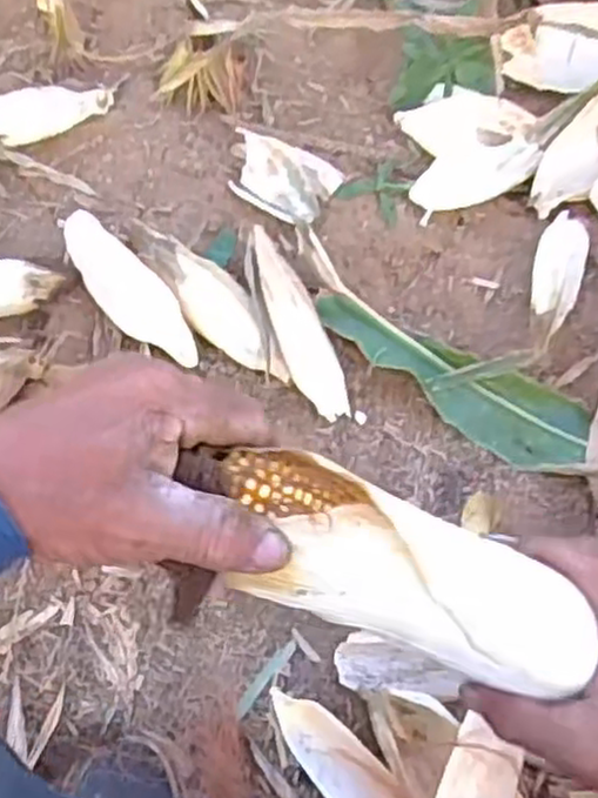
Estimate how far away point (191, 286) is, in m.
0.89
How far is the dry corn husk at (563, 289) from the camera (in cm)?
91.1
